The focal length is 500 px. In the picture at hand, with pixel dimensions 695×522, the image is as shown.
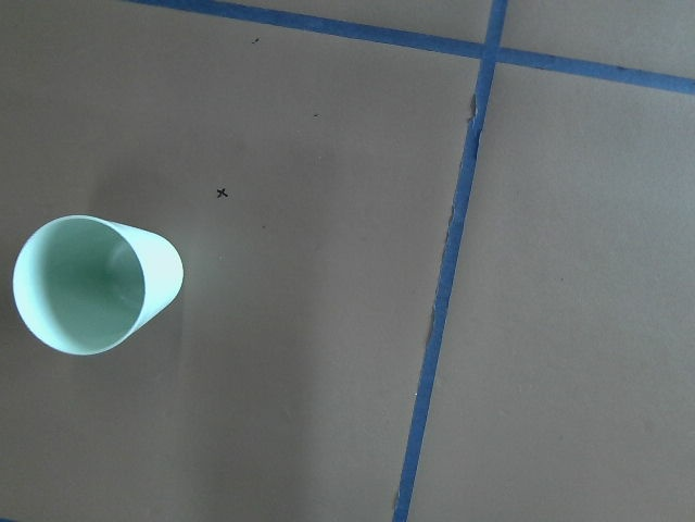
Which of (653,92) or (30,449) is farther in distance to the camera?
(30,449)

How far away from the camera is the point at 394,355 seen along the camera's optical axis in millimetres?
356

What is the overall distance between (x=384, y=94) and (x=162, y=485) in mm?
324

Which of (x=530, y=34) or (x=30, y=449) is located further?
(x=30, y=449)

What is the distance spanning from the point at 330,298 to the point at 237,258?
0.236ft

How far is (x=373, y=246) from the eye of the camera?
0.351 meters

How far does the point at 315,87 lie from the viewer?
34.5 cm

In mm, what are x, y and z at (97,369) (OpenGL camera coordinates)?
(-182, -80, -364)

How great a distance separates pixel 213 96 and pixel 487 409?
0.292 m

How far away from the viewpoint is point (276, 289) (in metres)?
0.356

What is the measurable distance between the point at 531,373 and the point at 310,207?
0.195 metres

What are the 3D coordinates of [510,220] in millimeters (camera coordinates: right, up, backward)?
(112, 27, -347)

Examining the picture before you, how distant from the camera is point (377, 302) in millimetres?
354

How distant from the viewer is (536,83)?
13.39 inches

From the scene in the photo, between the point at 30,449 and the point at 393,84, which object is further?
the point at 30,449

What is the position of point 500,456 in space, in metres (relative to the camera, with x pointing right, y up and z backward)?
(0.108, -0.141, -0.360)

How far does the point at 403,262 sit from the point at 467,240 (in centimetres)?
4.7

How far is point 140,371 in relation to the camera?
363mm

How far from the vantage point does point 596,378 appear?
353 mm

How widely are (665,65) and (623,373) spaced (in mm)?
212

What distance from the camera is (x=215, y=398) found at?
1.190 feet
